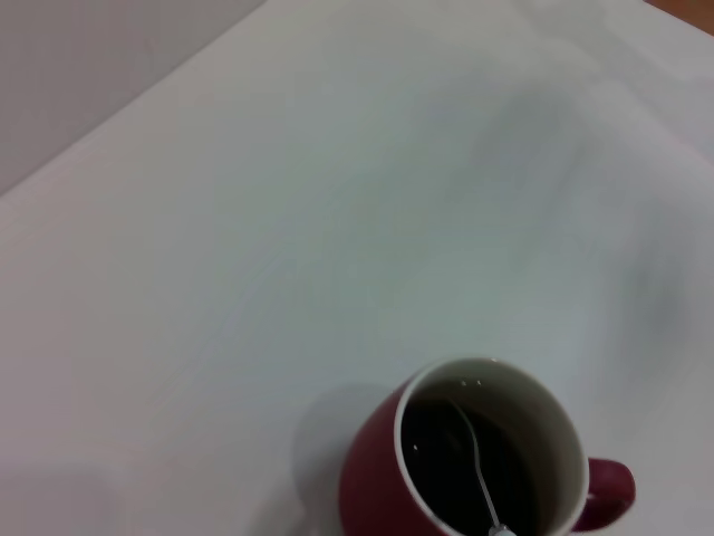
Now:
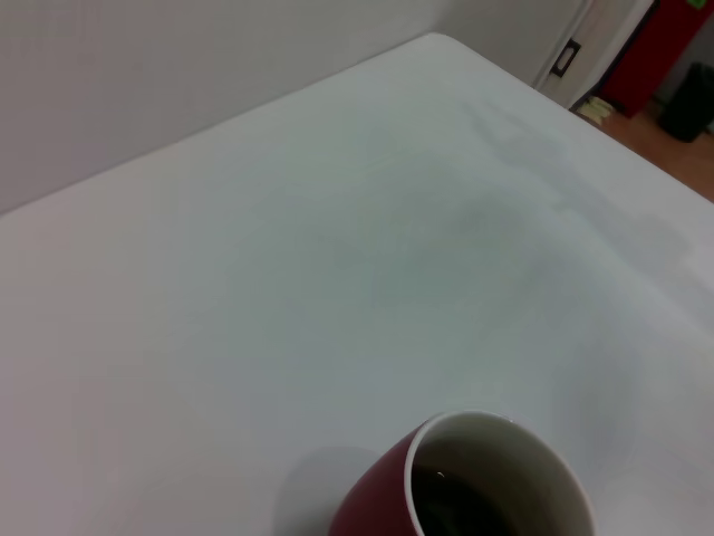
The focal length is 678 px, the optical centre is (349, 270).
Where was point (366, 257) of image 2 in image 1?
[363, 179]
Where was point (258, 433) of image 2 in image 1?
[272, 381]
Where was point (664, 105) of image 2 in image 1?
out of view
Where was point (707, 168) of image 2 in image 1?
out of view
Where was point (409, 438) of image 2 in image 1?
[401, 390]
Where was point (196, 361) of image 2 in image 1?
[205, 318]
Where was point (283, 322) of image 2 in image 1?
[285, 264]
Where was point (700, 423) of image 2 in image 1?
out of view
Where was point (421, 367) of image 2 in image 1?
[426, 289]
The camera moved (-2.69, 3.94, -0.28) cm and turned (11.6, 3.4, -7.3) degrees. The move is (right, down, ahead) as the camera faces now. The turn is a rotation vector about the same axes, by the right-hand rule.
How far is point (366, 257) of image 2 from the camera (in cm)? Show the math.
Match in image 1: (363, 179)
Lens distortion: small
Without the rotation = (363, 179) rotated by (-11.6, -3.4, 7.3) degrees = (325, 316)
Disparity in y = 316 - 257 = 59 px
Pixels from centre = 316 - 270 = 46 px
Depth = (focal length · move down - pixels from centre · move ahead) / disparity = (678 · 3.94 - 46 · (-0.28)) / 59 = (2671.32 - (-12.88)) / 59 = 2684.2 / 59 = 45.5 cm
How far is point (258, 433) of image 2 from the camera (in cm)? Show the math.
Match in image 1: (272, 381)
Lens distortion: small
Without the rotation = (272, 381) rotated by (-11.6, -3.4, 7.3) degrees = (202, 516)
Disparity in y = 516 - 433 = 83 px
Pixels from centre = 516 - 270 = 246 px
Depth = (focal length · move down - pixels from centre · move ahead) / disparity = (678 · 3.94 - 246 · (-0.28)) / 83 = (2671.32 - (-68.88)) / 83 = 2740.2 / 83 = 33.0 cm
